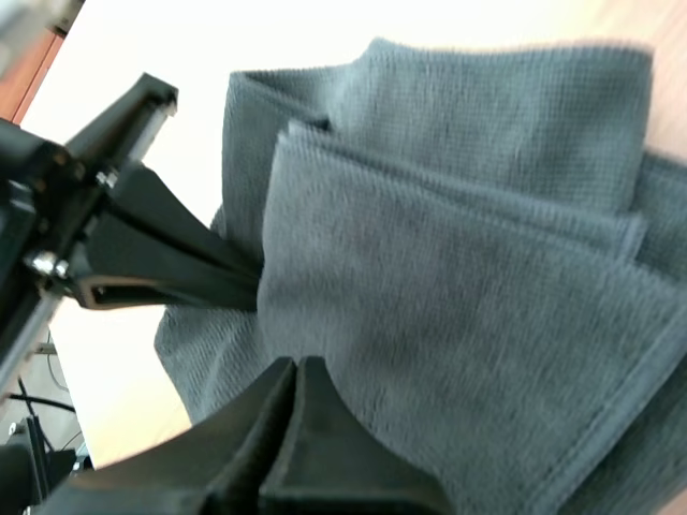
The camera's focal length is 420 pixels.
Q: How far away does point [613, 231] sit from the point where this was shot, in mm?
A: Depth: 114 millimeters.
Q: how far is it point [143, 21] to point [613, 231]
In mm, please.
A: About 404 millimeters, straight-line.
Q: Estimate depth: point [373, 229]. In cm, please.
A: Point [373, 229] sits about 13.9 centimeters away.
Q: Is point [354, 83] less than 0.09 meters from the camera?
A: No.
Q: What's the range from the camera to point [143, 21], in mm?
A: About 358 millimeters from the camera.
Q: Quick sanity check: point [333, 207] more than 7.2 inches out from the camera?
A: No.
